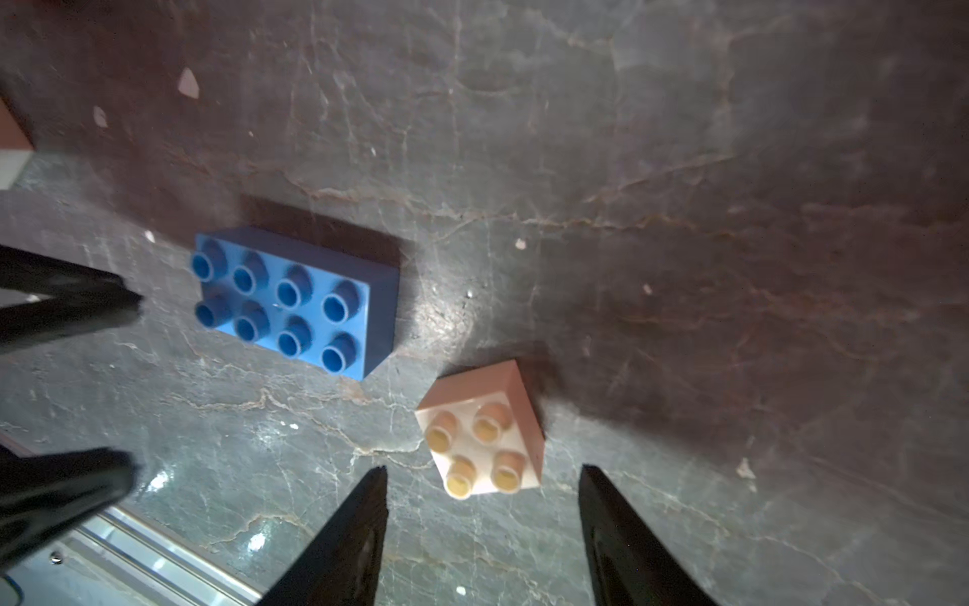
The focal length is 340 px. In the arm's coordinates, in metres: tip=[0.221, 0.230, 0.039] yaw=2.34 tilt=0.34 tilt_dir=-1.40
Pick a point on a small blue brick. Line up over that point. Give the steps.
Small blue brick: pixel (308, 301)
Where the gripper would land: (489, 467)
Gap right in the picture: about -0.059 m
Gap up in the picture: about 0.044 m
Picture right, in the arm's axes = (cos(yaw), sin(yaw)) = (cos(2.34), sin(2.34)) = (-0.696, 0.718)
Picture up, in the arm's axes = (-sin(yaw), cos(yaw)) = (-0.718, -0.696)
Move = gap right * picture right + gap up * picture up = -0.059 * (-0.696, 0.718) + 0.044 * (-0.718, -0.696) = (0.009, -0.073) m
Goal = tip + move = (0.221, 0.230) + (0.009, -0.073) = (0.230, 0.157) m
Length of the move = sqrt(0.009^2 + (-0.073)^2) = 0.074 m
Already lined up (within 0.02 m)? 0.074 >= 0.02, so no
